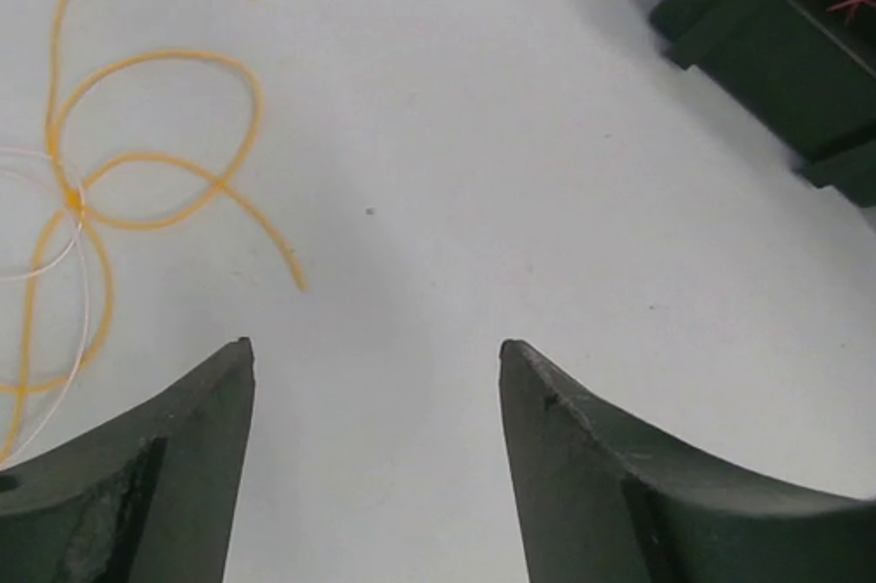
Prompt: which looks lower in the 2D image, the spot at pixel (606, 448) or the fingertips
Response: The spot at pixel (606, 448)

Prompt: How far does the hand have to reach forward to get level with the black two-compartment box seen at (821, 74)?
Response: 0.166 metres

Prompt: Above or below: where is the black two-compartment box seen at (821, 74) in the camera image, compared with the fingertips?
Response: Above

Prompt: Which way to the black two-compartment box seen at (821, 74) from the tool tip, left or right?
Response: Right

